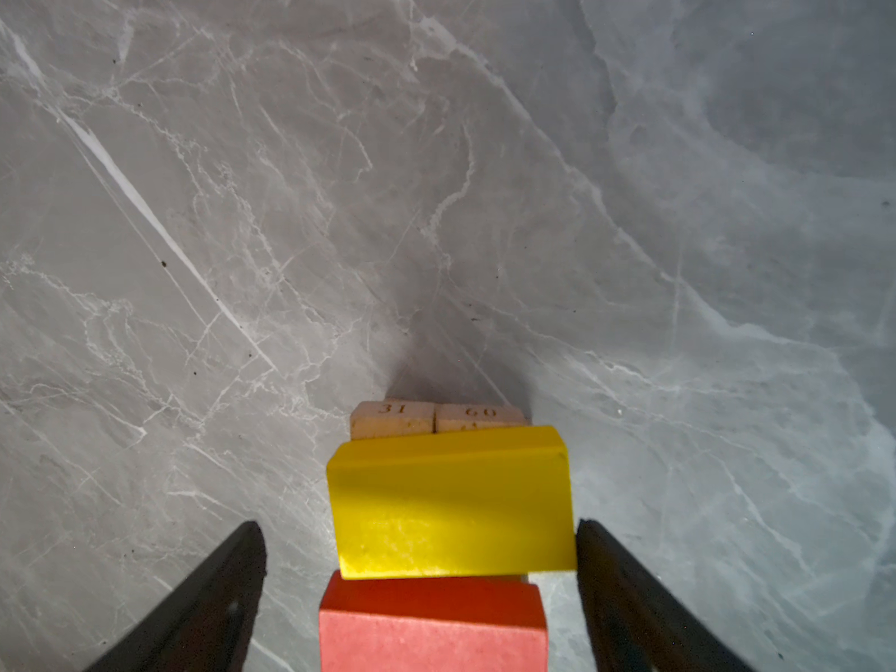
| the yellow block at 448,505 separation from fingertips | 13mm. |
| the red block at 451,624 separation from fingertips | 22mm. |
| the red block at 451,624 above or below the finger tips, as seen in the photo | Below. |
